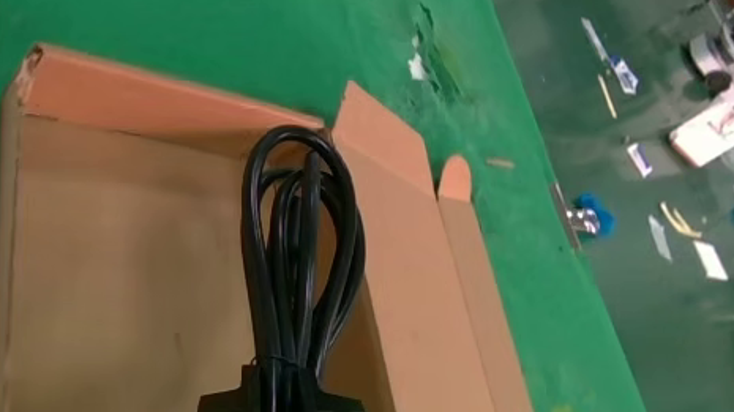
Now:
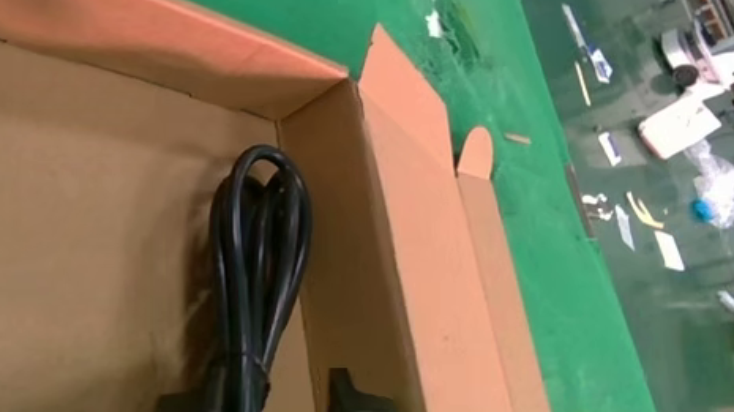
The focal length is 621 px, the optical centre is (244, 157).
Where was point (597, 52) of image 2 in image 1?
[621, 64]
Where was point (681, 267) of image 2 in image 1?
[724, 276]
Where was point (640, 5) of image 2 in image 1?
[666, 13]
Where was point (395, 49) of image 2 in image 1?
[369, 99]
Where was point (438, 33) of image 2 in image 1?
[419, 75]
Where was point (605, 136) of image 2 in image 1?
[634, 147]
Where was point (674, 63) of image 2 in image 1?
[705, 70]
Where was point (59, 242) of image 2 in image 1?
[103, 267]
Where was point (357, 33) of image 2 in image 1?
[343, 84]
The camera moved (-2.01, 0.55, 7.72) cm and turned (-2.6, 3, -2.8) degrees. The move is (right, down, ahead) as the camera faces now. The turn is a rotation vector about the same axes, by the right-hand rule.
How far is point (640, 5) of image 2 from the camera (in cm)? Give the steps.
In image 1: (666, 13)
Lens distortion: small
With the camera's turn undone = (666, 13) rotated by (2.6, -3, 2.8) degrees = (631, 8)
Parallax in x = 631 - 640 = -9 px, too small to triangulate
Depth by eye ≈ 486.0 cm
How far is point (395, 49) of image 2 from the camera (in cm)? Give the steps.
In image 1: (369, 99)
Lens distortion: small
With the camera's turn undone = (369, 99) rotated by (2.6, -3, 2.8) degrees = (339, 76)
Parallax in x = 339 - 395 = -56 px
Pixels from centre = 339 - 244 = 95 px
Depth = (focal length * move right - pixels from centre * move ahead) / parallax = (621 * (-2.01) - 95 * 7.72) / (-56) = (-1248.21 - 733.4) / (-56) = -1981.61 / (-56) = 35.4 cm
